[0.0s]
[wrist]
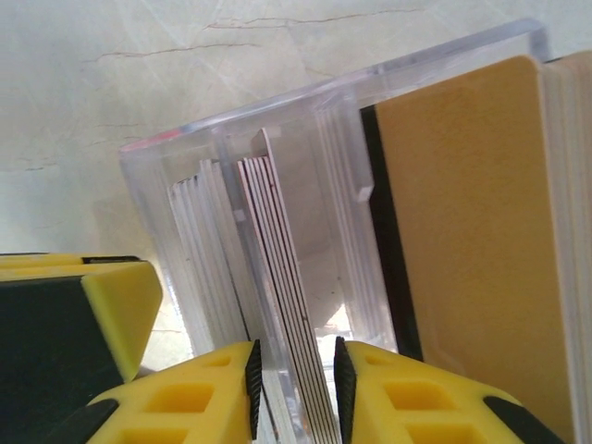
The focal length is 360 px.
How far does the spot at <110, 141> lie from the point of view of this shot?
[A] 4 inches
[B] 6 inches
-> B
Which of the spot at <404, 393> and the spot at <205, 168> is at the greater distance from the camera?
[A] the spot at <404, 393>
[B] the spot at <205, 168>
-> B
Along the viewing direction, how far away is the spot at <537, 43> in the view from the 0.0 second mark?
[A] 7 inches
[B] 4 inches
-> B
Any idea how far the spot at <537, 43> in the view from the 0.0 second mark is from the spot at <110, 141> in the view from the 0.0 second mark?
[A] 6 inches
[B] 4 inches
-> A
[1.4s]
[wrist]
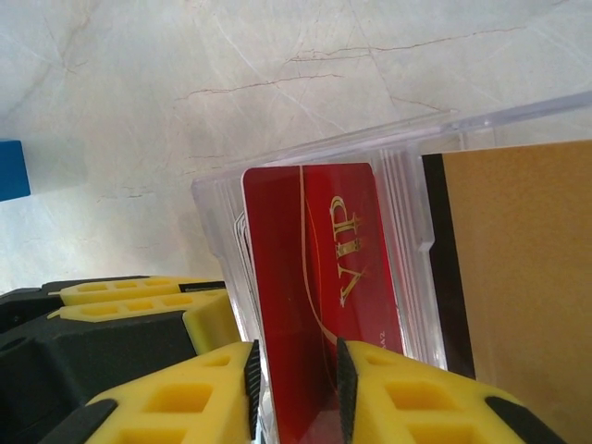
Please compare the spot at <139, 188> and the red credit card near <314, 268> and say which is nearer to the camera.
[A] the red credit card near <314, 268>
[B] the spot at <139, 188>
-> A
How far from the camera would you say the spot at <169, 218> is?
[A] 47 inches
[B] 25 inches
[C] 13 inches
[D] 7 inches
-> D
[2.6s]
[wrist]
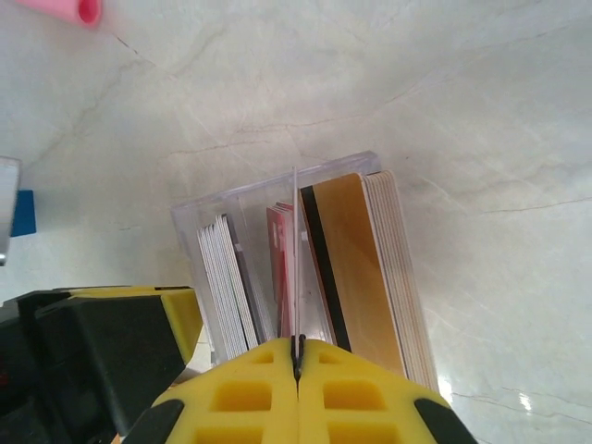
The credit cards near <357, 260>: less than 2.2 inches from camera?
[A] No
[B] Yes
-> A
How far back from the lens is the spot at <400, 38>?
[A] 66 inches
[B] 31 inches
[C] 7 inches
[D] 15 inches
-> C
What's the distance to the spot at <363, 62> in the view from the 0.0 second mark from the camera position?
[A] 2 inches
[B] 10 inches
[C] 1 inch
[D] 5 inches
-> D
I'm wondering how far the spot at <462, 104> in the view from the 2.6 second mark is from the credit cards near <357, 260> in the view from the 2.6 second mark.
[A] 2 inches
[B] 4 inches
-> B
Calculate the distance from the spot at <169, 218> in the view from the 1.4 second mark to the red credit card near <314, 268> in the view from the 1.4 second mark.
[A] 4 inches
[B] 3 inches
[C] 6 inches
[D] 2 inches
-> A
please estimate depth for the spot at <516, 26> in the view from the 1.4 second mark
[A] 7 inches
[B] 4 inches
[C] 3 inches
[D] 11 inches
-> B
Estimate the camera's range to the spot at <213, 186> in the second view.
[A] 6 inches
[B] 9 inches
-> A
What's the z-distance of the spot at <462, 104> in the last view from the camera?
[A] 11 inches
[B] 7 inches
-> B
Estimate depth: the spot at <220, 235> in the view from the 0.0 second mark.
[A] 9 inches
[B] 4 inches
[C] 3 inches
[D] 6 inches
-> B
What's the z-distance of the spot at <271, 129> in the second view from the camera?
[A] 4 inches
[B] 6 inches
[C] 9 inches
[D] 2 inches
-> B
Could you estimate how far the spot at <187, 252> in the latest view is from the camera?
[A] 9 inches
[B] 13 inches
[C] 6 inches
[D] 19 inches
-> A
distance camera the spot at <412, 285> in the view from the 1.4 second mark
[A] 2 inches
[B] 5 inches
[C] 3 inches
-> B
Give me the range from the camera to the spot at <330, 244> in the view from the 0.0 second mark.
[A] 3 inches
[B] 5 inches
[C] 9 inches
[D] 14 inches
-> B
